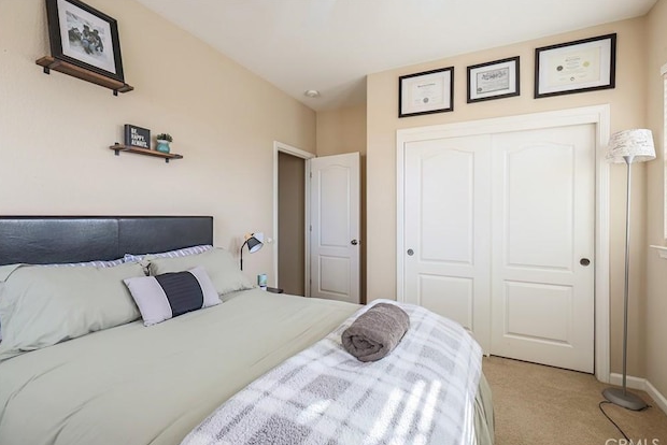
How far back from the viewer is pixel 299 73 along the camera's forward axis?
10.6ft

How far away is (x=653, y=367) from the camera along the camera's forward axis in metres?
2.12

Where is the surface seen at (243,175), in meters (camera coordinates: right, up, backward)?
(-0.89, 0.46, -3.11)

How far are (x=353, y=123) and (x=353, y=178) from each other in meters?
0.85

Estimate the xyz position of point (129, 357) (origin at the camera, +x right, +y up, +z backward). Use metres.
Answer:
(-0.78, -0.52, -1.21)

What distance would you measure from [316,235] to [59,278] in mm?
2818

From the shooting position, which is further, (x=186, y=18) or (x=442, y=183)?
(x=442, y=183)

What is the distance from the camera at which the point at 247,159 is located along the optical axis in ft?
10.4

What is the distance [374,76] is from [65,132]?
8.51ft

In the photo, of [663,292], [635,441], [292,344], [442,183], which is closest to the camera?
[292,344]

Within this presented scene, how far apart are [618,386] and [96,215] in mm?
3787

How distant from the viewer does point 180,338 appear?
1.39 m

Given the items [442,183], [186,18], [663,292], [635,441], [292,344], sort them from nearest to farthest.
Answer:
[292,344]
[635,441]
[663,292]
[186,18]
[442,183]

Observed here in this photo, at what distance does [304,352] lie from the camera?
117cm

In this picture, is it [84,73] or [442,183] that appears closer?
[84,73]

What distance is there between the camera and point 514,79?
2638mm

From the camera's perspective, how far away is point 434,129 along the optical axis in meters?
2.92

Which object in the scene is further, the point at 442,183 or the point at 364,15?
the point at 442,183

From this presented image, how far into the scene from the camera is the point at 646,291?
2.22m

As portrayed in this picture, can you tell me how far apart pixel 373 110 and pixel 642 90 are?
2.08m

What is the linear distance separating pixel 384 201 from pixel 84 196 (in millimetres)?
2394

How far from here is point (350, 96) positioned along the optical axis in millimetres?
3791

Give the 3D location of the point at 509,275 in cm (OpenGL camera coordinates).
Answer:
(153, -46, -269)
